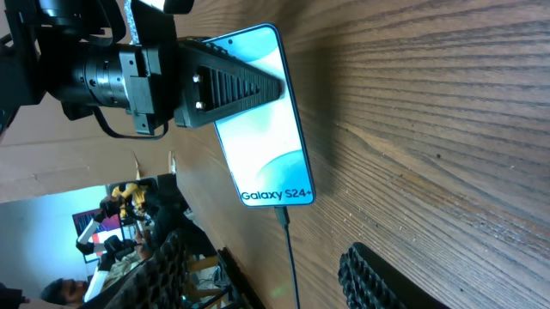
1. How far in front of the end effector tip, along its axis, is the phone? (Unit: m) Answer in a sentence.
The fingertips would draw level with the phone after a forward move of 0.152 metres.
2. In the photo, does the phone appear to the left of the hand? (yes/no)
Yes
